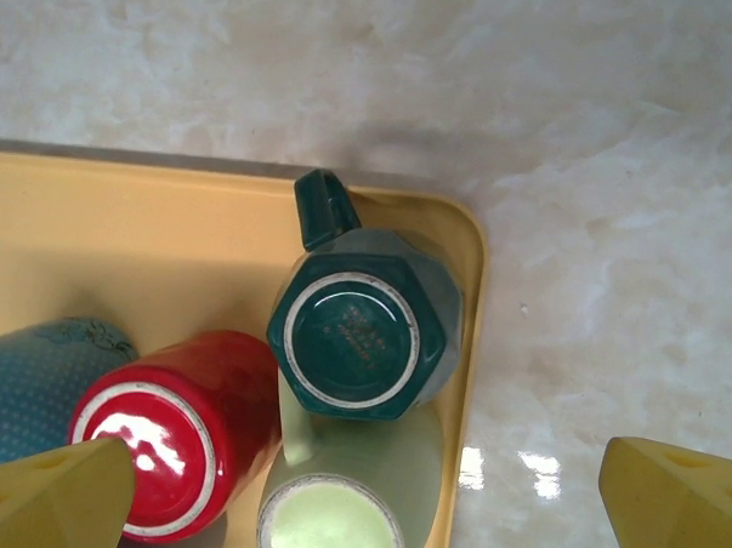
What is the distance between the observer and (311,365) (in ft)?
0.535

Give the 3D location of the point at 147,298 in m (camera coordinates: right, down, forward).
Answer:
(-0.136, 0.015, 0.295)

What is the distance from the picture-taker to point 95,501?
0.081 meters

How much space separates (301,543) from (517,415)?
0.143 metres

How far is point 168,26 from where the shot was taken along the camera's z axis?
28.8 cm

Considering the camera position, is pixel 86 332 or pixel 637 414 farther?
pixel 86 332

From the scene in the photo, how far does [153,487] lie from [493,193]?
8.72 inches

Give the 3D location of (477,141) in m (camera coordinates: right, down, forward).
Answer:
(0.061, -0.073, 0.263)

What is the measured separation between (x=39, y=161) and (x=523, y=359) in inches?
12.45

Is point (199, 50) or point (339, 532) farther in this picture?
point (199, 50)

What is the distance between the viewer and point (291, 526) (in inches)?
6.88

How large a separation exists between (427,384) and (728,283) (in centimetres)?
18.9

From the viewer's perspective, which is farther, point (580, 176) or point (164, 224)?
point (164, 224)

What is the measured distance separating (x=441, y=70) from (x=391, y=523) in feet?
0.740

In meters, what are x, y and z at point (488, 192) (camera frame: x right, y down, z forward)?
(0.067, -0.045, 0.263)

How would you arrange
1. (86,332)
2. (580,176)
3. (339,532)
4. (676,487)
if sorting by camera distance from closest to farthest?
(676,487) → (339,532) → (580,176) → (86,332)

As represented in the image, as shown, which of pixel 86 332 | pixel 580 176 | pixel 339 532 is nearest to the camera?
pixel 339 532

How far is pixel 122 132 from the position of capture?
29.6 cm

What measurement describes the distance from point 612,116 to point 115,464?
0.269m

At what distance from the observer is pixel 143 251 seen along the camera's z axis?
0.964 feet

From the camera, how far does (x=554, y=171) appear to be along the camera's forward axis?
257 mm

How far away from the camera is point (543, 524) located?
265mm

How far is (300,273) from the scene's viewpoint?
166 mm
